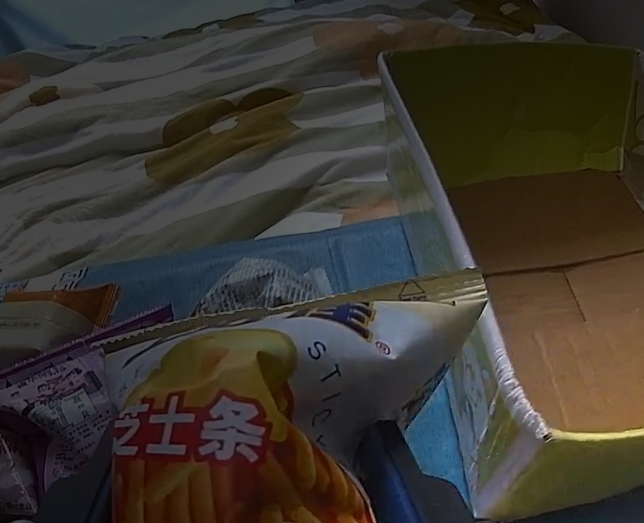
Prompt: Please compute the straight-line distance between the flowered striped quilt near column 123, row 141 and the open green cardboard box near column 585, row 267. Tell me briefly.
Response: I'd say 29.1 inches.

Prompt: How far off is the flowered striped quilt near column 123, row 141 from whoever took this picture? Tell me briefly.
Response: About 32.3 inches.

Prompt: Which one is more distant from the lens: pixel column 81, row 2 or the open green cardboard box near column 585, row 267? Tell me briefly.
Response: The more distant is pixel column 81, row 2.

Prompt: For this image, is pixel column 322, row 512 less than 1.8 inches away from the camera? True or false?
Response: False.

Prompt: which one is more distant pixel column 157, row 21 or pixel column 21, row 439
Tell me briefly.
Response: Farther: pixel column 157, row 21

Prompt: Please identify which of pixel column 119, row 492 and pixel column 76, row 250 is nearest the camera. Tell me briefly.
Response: Pixel column 119, row 492, I think.

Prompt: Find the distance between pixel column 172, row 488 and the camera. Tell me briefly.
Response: Its depth is about 3.1 inches.

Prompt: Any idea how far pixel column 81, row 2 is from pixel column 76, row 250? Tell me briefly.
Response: Best guess: 37.6 inches.

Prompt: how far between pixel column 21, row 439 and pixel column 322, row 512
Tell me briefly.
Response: It's about 9.2 inches.

